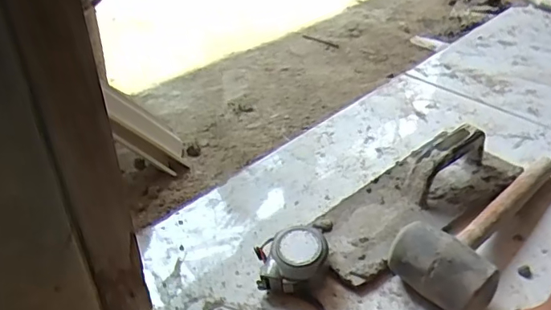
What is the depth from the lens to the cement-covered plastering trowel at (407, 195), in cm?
58.0
